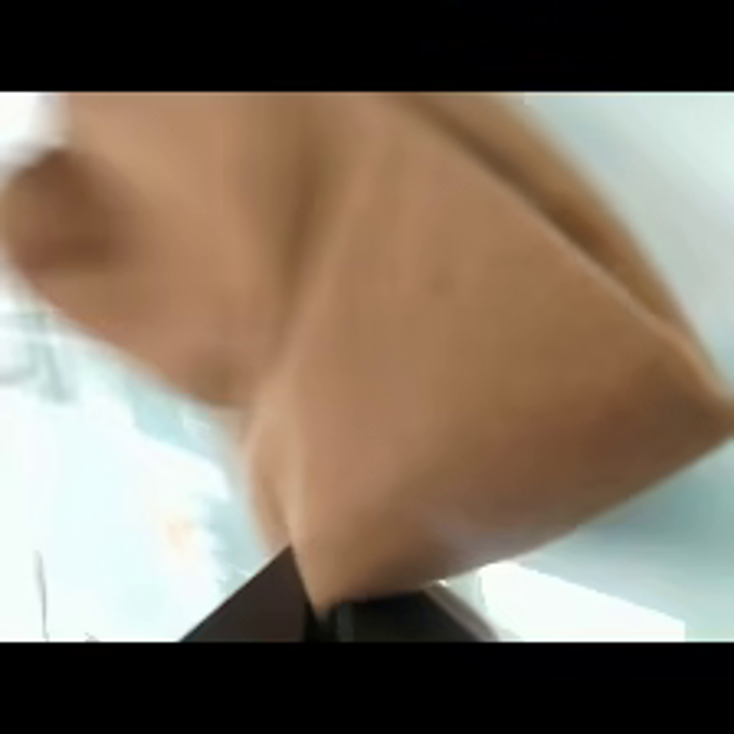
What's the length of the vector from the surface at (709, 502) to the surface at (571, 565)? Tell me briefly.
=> 5.0 cm
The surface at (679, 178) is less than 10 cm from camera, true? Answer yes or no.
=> No
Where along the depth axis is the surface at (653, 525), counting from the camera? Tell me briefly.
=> Maybe 19.7 cm.
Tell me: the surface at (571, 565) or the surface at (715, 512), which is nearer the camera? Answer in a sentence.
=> The surface at (715, 512) is closer.
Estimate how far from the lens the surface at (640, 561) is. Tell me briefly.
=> About 20.4 cm.
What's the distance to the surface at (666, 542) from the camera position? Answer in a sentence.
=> That's 19.6 cm.
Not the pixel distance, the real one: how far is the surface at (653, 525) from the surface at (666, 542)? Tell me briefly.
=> About 0.5 cm.
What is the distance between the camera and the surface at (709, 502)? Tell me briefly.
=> Estimated at 18.4 cm.
